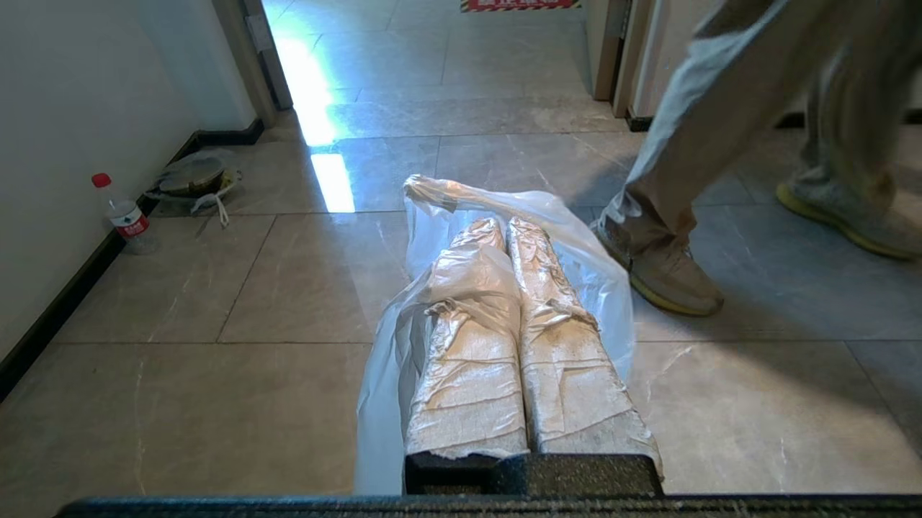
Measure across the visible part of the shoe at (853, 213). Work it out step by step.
Actual span: about 8.4 cm
Endpoints: (843, 233), (861, 199)
Span in pixels = sqrt((861 - 843)^2 + (233 - 199)^2) = 38 px
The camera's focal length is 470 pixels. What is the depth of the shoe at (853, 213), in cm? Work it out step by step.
Distance from the camera = focal length * actual span / span in pixels = 470 * 8.4 / 38 = 103.9 cm
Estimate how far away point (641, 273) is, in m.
0.954
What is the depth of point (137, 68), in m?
1.229
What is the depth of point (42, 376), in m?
0.910
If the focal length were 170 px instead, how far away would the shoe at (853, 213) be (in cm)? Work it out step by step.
Distance from the camera = focal length * actual span / span in pixels = 170 * 8.4 / 38 = 37.6 cm
